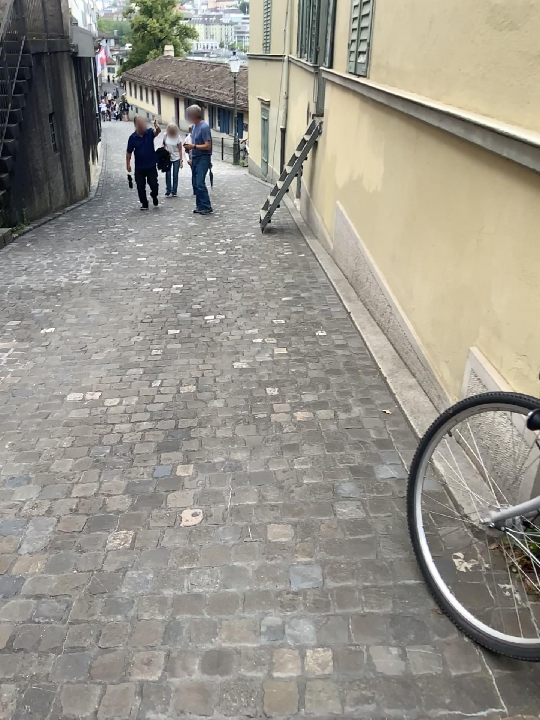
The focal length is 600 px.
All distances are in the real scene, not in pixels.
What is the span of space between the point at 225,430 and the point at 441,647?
1415 mm

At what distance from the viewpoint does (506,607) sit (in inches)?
68.8

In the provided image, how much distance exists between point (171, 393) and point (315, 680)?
6.15 ft

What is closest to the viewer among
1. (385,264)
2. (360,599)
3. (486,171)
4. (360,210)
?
(360,599)

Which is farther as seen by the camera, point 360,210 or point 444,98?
point 360,210

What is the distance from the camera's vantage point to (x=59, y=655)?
165 centimetres

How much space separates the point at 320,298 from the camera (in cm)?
498

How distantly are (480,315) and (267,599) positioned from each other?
1359 mm

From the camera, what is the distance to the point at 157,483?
2398 millimetres

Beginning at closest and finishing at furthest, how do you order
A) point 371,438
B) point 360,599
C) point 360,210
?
1. point 360,599
2. point 371,438
3. point 360,210

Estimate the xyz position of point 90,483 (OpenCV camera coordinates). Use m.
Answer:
(-0.72, 0.53, 2.42)

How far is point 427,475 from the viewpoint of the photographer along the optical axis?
235 centimetres

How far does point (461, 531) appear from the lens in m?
2.06

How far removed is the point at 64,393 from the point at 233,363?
98 cm

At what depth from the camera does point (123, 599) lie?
5.99 feet

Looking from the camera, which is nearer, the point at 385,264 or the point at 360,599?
the point at 360,599

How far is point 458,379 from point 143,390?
1646 millimetres

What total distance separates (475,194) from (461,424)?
0.95m

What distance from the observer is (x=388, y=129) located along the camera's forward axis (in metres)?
3.96

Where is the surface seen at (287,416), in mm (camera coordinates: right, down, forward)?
(88, 314, 2922)

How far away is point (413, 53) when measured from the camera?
11.1ft

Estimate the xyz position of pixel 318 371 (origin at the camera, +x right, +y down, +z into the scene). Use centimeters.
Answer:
(28, 11, 347)

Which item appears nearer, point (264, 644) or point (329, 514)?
point (264, 644)
